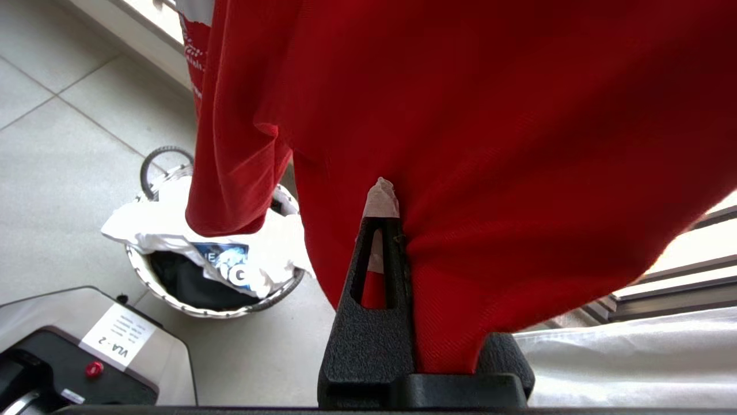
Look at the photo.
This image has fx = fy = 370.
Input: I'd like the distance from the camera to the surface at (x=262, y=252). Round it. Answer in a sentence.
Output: Seen from the camera, the surface at (x=262, y=252) lies at a depth of 82 cm.
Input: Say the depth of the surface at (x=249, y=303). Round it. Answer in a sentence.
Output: The range from the camera to the surface at (x=249, y=303) is 80 cm.
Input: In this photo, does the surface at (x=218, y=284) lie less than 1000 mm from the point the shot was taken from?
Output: Yes
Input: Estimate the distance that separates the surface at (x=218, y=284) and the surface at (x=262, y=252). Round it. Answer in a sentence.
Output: distance from the surface at (x=218, y=284) to the surface at (x=262, y=252) is roughly 12 cm
